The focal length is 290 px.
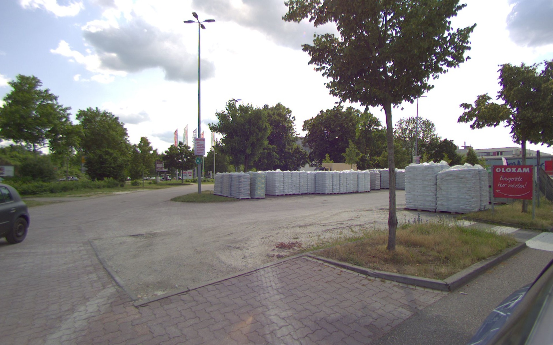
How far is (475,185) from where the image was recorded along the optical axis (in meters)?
10.0

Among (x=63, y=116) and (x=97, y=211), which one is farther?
(x=63, y=116)

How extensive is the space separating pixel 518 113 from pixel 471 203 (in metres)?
3.16

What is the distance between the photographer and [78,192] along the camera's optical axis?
25.0 m

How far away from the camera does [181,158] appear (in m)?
53.6

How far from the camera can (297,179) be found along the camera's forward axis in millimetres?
22327

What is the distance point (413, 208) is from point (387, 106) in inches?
346

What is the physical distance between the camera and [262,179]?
18676mm

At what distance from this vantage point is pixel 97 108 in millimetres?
53112

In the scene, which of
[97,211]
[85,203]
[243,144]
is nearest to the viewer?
[97,211]

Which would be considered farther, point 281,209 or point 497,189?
point 281,209

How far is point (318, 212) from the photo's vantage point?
11.9 m

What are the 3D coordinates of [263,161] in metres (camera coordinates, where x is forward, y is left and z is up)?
(45.42, 1.53, 1.14)

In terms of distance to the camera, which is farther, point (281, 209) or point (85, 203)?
point (85, 203)

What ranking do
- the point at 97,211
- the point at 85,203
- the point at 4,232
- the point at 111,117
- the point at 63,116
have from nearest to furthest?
the point at 4,232, the point at 97,211, the point at 85,203, the point at 63,116, the point at 111,117

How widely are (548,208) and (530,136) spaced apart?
296cm

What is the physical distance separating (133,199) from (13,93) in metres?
30.9

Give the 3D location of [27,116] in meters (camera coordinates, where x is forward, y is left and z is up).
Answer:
(34.67, 29.80, 6.14)

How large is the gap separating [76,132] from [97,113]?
13577mm

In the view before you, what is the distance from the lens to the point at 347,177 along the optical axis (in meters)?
24.1

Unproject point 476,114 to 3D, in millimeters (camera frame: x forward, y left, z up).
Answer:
(9860, -7014, 1826)

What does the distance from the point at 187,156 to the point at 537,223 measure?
4703 cm

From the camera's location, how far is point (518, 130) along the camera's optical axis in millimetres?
10105
